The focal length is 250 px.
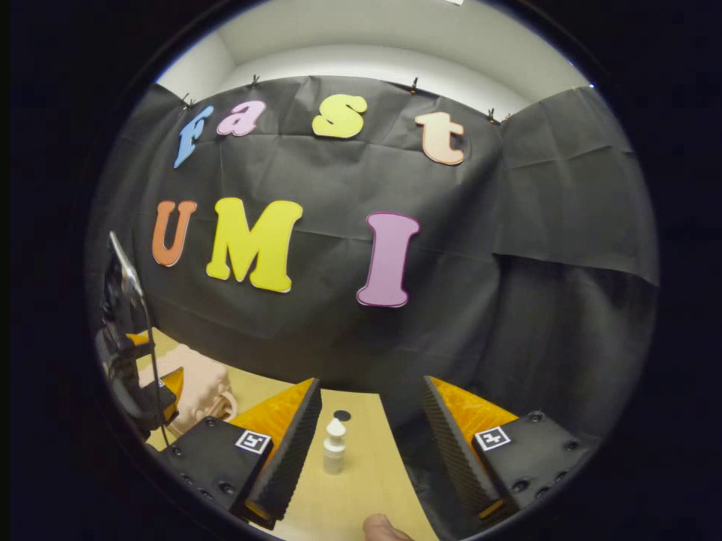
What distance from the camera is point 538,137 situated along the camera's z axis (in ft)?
2.178

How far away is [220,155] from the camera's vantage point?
75.9cm

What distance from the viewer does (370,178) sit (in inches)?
29.39

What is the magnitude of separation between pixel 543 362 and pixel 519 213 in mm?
600

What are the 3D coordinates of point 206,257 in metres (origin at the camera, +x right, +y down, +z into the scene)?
(-0.544, -0.067, 0.750)

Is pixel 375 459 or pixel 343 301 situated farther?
pixel 343 301

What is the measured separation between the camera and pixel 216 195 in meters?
0.762

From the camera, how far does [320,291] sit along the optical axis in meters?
0.721

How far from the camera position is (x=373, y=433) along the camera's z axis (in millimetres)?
562

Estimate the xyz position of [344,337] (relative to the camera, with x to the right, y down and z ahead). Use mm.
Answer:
(-50, 235, 742)

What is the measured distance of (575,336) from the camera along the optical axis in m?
0.498

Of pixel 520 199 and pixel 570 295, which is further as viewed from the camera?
pixel 520 199

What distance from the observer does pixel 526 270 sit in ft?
2.417

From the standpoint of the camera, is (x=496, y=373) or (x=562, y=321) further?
(x=496, y=373)

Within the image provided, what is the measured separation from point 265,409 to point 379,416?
72.0cm

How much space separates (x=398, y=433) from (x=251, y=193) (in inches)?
45.68

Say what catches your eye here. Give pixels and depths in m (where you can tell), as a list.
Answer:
- pump bottle (335, 447): 0.324 m
- suitcase (194, 387)

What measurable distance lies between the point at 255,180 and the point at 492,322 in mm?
1029
